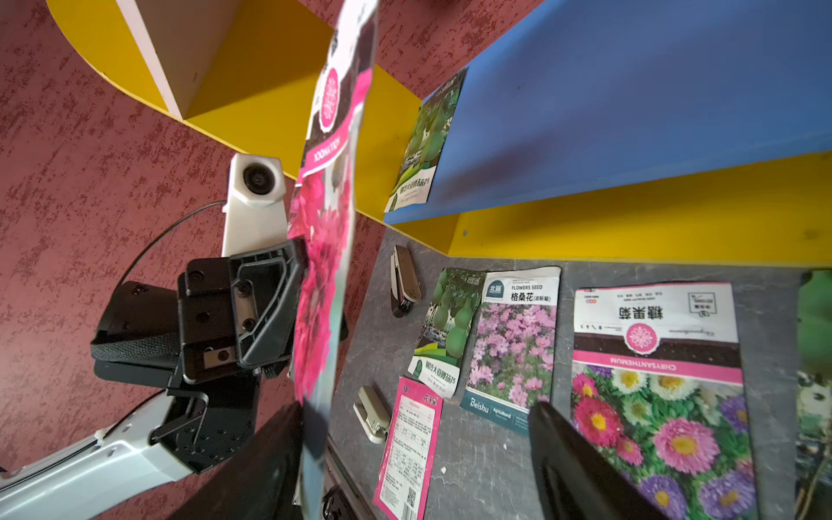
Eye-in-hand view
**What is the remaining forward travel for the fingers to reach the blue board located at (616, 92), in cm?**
14.4 centimetres.

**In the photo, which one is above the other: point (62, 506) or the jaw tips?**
The jaw tips.

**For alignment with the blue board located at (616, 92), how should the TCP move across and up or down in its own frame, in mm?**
128 millimetres right, 91 millimetres up.

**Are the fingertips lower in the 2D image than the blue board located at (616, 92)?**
Yes.

